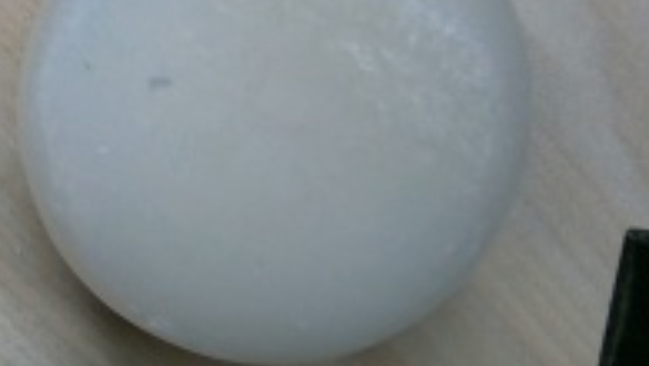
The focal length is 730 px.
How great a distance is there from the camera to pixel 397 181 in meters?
0.09

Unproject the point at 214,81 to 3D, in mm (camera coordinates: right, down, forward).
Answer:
(-13, -12, 86)

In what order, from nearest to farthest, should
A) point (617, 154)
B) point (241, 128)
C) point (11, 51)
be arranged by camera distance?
point (241, 128)
point (11, 51)
point (617, 154)

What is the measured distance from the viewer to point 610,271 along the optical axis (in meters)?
0.14

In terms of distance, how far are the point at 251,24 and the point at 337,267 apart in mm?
31

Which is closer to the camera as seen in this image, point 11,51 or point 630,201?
point 11,51

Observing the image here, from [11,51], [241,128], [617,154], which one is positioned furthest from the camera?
[617,154]

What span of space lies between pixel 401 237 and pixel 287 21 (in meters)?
0.03

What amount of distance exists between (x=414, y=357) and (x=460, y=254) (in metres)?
0.04

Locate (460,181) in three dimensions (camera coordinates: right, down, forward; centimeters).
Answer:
(1.6, 0.0, 9.4)

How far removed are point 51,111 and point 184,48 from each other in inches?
0.70

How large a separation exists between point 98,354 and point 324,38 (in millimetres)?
68

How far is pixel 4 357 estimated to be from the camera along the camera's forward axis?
116mm

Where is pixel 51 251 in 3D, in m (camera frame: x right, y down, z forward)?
(-0.046, 0.012, 0.117)

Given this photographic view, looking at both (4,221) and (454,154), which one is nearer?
(454,154)

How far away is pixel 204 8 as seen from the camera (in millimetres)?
86

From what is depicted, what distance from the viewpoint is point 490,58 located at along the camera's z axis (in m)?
0.10

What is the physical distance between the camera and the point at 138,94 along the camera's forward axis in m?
0.08

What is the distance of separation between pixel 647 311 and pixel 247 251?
4.5 cm

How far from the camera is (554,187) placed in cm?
13.3

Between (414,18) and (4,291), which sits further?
(4,291)

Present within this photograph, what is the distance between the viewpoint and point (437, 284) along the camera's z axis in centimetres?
9.4

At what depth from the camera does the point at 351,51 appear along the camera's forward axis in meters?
0.09
